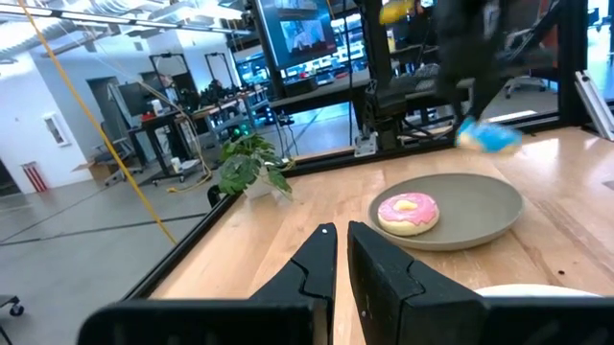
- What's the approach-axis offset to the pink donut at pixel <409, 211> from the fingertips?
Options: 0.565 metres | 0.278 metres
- 0.278 metres
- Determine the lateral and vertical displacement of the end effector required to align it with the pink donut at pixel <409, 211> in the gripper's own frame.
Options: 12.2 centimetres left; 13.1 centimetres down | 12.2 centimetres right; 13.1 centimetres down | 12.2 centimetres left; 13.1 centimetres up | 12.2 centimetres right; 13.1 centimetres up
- 12.2 centimetres right; 13.1 centimetres down
